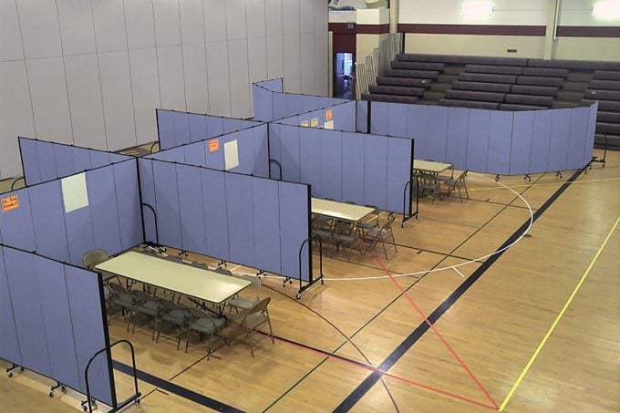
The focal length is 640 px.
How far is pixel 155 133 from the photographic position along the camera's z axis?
22.3 m

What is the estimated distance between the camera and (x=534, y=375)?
29.8 ft

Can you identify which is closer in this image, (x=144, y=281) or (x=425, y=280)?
(x=144, y=281)

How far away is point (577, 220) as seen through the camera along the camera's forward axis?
15219 millimetres

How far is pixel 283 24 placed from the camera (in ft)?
89.0

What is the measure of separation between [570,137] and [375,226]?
8069mm

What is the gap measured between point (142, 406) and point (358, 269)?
17.9 feet

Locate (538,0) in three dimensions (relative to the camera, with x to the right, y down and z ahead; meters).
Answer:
(9.03, -8.15, 25.42)

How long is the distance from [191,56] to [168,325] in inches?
574

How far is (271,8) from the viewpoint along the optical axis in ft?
86.2

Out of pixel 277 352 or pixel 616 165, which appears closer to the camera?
pixel 277 352

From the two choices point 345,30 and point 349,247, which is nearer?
point 349,247

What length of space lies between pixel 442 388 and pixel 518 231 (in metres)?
6.80

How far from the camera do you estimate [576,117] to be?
18141 mm

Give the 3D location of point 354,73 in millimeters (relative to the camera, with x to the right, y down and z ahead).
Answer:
(2055, -6188, 29891)

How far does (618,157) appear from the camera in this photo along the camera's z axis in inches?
818

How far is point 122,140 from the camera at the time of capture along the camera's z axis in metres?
21.0

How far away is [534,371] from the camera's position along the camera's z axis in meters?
9.16

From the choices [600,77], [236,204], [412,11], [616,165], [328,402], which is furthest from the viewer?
[412,11]

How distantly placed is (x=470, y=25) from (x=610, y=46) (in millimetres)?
5616

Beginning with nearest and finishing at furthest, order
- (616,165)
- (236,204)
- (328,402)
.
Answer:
(328,402)
(236,204)
(616,165)

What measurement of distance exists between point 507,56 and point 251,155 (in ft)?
50.9

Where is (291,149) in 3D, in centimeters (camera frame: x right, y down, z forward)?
(-46, -138, 1574)
